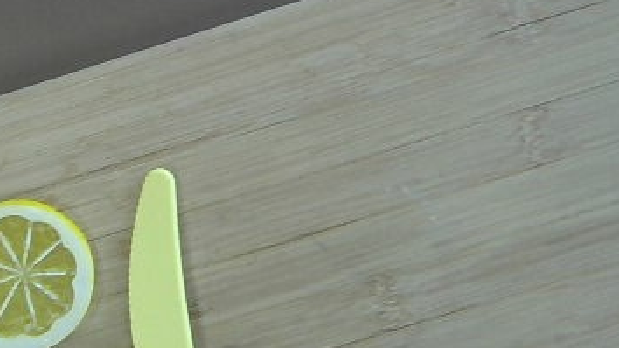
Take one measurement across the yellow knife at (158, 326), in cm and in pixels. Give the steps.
Real span ≈ 2.2 cm
Edges: (131, 331), (188, 322)
Span in pixels = √((188 - 131)² + (331 - 322)²) = 58 px
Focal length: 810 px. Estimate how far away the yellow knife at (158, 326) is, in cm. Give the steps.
Distance = focal length · real span / span in pixels = 810 · 2.2 / 58 = 30.7 cm
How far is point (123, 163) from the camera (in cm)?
31.0
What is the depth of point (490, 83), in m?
0.308
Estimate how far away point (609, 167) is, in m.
0.309
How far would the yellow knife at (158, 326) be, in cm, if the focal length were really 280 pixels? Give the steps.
Distance = focal length · real span / span in pixels = 280 · 2.2 / 58 = 10.6 cm
